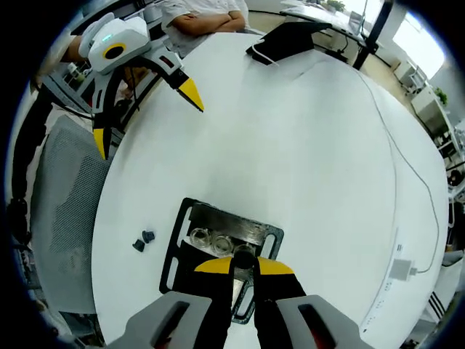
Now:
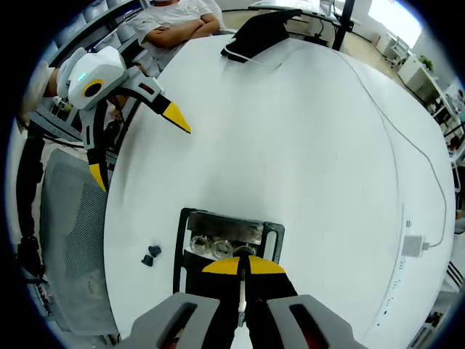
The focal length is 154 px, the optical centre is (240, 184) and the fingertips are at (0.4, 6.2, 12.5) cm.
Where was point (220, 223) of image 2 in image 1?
[223, 219]
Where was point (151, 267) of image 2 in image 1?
[142, 253]
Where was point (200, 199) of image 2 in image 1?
[203, 191]
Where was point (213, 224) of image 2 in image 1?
[217, 218]
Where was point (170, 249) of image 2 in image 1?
[164, 236]
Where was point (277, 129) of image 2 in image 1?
[289, 134]
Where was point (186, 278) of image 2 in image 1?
[176, 270]
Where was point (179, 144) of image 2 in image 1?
[190, 128]
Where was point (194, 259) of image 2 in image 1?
[188, 251]
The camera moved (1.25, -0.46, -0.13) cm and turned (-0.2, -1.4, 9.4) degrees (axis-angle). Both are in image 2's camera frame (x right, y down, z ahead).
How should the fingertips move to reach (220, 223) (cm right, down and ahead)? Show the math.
Same point in image 1: (223, 219)
Lens distortion: small
Corrected for the turn = (223, 219) rotated by (0.2, 1.4, -9.4) degrees = (233, 220)
Parallax in x = 233 - 220 = 13 px
Pixels from centre = 233 - 240 = -7 px
Depth = (focal length * move right - pixels from centre * move ahead) / parallax = (154 * 1.25 - (-7) * (-0.13)) / 13 = (192.5 - 0.91) / 13 = 191.59 / 13 = 14.7 cm
Right of the camera = (x - centre x) * depth / focal length = (220 - 240) * 14.7 / 154 = -1.9 cm
Down from the camera = (y - centre y) * depth / focal length = (223 - 184) * 14.7 / 154 = 3.7 cm
Offset = (right, down, depth) - fingertips = (-1.9, 3.7, 14.7) - (0.4, 6.2, 12.5) = (-2.3, -2.5, 2.2) cm
If I closed now, would that point be between the fingertips? no
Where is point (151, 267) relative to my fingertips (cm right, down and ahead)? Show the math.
Same point in image 1: (142, 253)
Lens distortion: too large to triangulate
Depth by eye: about 18.5 cm
Right of the camera: about -13.9 cm
Down from the camera: about 12.8 cm
Offset = (right, down, depth) - fingertips = (-13.9, 12.8, 18.5) - (0.4, 6.2, 12.5) = (-14.3, 6.6, 6.0) cm
If I closed now, would that point be between the fingertips? no
